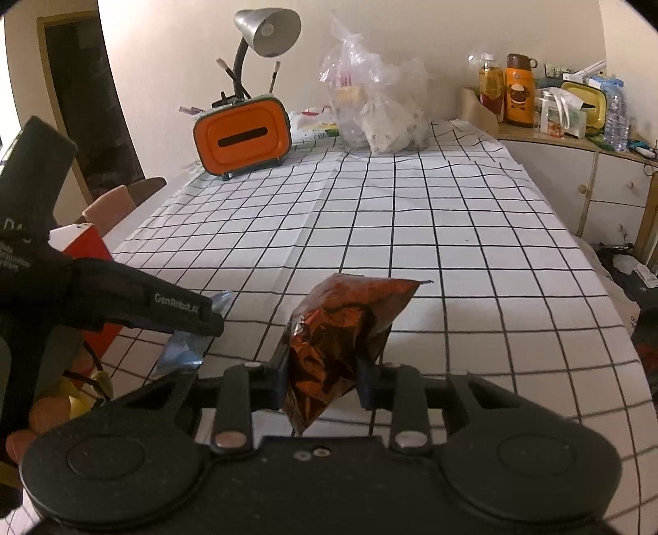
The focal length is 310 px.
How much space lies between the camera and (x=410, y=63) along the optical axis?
19.59 inches

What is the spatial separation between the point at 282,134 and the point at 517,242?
1.545 ft

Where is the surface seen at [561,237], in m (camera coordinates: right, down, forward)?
(0.271, -0.048, 0.268)

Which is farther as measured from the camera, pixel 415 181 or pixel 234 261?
pixel 415 181

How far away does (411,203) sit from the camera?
37.5 centimetres

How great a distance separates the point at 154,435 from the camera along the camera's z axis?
5.2cm

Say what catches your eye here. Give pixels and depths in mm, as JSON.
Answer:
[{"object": "orange-brown foil snack bag", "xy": [341, 329], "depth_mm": 118}, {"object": "desk lamp", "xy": [263, 36], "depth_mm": 520}]

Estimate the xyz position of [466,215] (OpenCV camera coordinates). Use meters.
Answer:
(0.171, -0.077, 0.334)

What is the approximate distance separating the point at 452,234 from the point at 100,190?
377.8cm

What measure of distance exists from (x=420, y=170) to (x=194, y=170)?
596 mm

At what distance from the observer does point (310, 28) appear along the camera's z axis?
0.696 meters

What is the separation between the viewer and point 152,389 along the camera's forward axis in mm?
73

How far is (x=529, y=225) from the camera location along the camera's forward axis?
29.7 cm

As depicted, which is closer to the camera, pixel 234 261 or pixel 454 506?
pixel 454 506

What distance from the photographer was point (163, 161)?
3.497ft

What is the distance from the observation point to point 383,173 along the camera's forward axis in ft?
1.535

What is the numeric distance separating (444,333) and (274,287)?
0.159 meters
